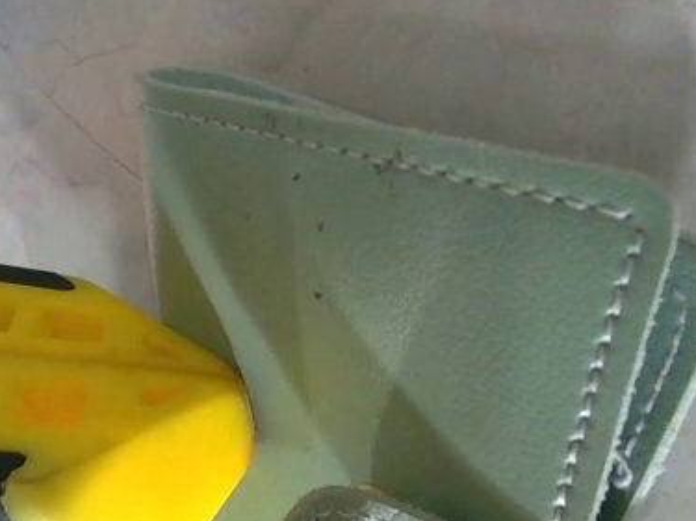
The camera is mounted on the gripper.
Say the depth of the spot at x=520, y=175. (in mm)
The camera is separated from the spot at x=520, y=175 by 72 mm.
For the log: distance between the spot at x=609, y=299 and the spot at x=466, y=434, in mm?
Measured point to point, the spot at x=609, y=299 and the spot at x=466, y=434 are 24 mm apart.
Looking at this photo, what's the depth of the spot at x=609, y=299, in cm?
The spot at x=609, y=299 has a depth from the camera of 7 cm.
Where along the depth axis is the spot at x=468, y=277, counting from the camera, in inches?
Along the camera's viewing axis, the spot at x=468, y=277 is 3 in out.
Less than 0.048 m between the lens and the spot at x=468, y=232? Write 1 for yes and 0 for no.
0
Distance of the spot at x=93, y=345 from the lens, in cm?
Along the camera's viewing axis, the spot at x=93, y=345 is 10 cm out.
